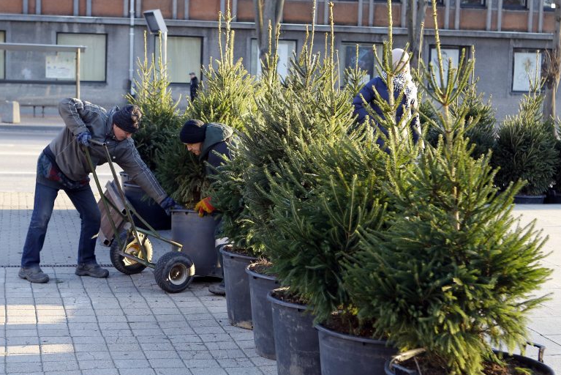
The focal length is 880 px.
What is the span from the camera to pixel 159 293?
311 inches

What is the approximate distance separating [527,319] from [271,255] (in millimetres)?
1635

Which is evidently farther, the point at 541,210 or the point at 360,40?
the point at 360,40

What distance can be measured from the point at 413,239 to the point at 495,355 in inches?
26.9

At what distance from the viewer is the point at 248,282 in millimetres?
6631

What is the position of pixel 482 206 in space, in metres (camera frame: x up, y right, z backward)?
(-0.08, 0.87, -3.79)

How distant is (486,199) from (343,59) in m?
34.8

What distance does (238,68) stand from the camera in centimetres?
1030

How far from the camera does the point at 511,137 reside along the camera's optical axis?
45.1 ft

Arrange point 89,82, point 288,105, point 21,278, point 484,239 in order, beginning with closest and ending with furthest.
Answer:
point 484,239
point 288,105
point 21,278
point 89,82

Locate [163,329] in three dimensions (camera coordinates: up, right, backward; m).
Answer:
(-1.09, -0.89, -6.69)

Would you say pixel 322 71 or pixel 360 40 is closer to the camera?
pixel 322 71

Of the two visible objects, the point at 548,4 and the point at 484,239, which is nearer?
the point at 484,239

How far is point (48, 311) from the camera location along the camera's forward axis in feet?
23.2

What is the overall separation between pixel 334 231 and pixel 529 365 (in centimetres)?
121

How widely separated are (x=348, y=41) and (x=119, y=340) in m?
33.2

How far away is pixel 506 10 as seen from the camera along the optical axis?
130ft

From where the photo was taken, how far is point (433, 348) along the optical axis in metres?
3.76

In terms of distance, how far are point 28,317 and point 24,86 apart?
30067 millimetres

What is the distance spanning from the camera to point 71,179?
8.10 metres

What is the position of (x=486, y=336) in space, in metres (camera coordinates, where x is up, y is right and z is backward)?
(-0.67, 0.93, -3.94)

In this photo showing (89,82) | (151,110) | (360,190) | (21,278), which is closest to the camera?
(360,190)

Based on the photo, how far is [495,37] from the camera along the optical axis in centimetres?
3902
